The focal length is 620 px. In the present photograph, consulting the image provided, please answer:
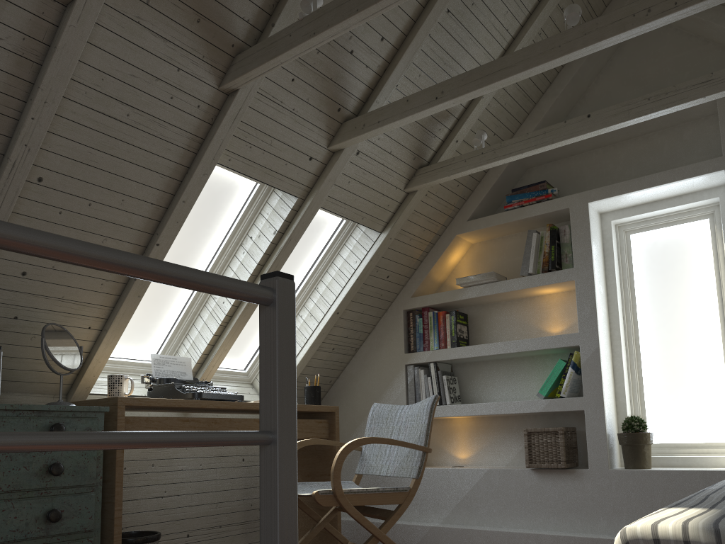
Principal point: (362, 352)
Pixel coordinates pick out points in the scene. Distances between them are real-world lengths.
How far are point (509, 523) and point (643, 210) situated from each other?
1.74m

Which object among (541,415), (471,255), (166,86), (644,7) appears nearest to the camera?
(644,7)

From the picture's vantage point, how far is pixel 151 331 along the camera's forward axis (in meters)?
3.15

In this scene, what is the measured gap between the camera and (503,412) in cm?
330

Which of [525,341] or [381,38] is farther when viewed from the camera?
[525,341]

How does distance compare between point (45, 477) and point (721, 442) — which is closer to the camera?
point (45, 477)

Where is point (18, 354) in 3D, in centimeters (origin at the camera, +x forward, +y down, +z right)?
(247, 1, -136)

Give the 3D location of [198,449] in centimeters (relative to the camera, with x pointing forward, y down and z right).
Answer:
(329, 51, -87)

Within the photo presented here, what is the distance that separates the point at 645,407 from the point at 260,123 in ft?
7.55

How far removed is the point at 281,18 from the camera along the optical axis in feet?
7.05

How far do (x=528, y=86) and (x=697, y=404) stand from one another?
182cm

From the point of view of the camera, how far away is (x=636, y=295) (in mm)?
3298

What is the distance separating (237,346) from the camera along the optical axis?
362 centimetres

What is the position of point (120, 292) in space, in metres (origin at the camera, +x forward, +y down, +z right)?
(2.56, -0.25, -1.00)

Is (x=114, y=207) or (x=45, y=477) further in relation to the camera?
(x=114, y=207)

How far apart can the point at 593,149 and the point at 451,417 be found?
166 cm

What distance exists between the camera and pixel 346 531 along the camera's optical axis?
3759 millimetres

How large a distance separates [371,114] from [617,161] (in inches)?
58.2

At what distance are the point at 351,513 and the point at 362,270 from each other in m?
1.55

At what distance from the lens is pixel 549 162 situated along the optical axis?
349 centimetres

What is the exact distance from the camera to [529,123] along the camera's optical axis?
3369 millimetres

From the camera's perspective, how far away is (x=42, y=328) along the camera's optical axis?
2.45 meters

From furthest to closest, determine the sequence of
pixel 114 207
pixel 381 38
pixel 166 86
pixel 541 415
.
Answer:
pixel 541 415 → pixel 381 38 → pixel 114 207 → pixel 166 86
